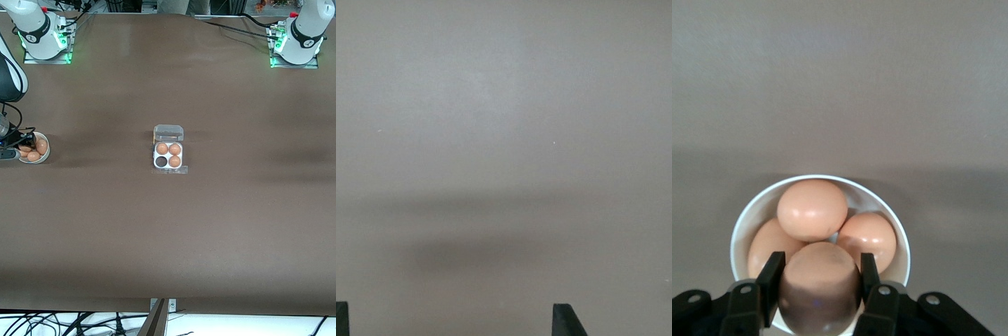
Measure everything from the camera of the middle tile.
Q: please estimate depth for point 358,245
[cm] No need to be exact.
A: Roughly 54cm.
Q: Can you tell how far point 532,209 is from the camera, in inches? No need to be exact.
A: Roughly 22in.
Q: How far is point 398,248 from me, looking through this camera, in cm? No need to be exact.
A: Roughly 55cm.
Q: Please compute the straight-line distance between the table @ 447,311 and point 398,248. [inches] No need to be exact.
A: Roughly 5in.
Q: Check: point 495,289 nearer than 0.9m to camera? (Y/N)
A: Y.
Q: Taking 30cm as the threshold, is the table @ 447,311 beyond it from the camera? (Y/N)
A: Y.
